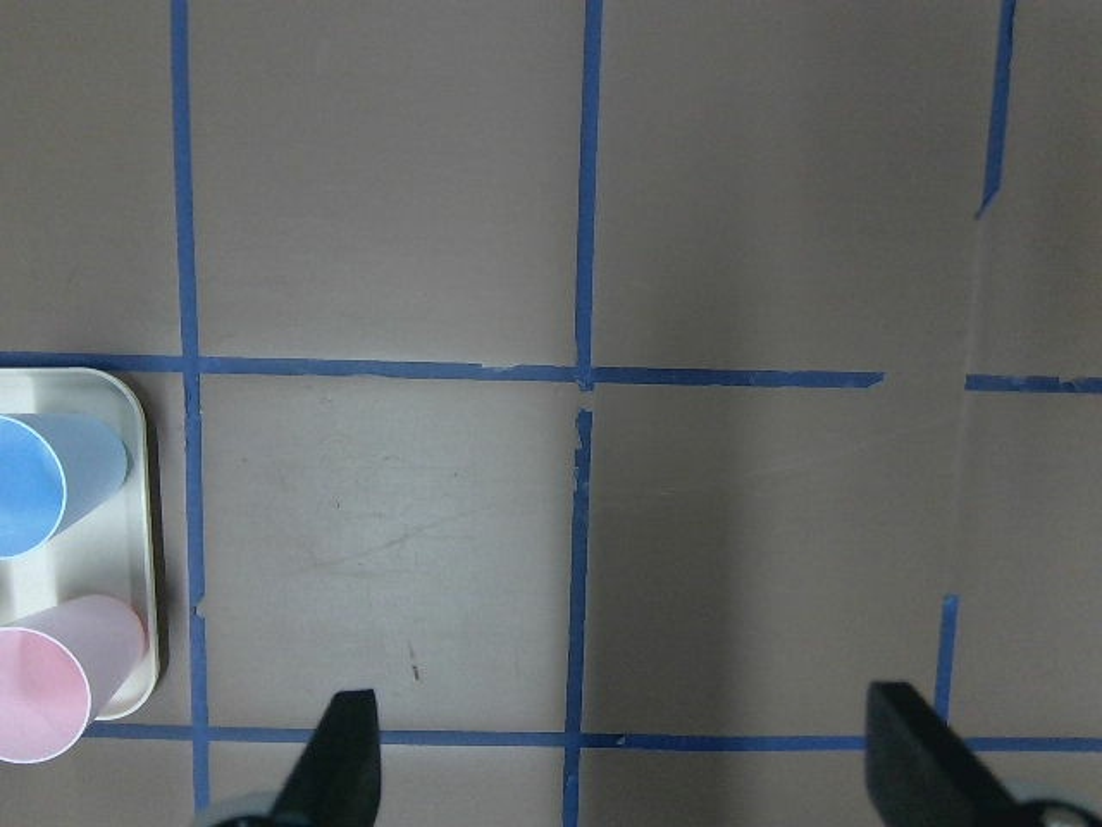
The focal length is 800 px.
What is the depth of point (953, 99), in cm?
47.4
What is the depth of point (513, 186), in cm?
47.7
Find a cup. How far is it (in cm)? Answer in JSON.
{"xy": [97, 650], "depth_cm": 44.2}
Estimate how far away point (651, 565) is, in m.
0.507
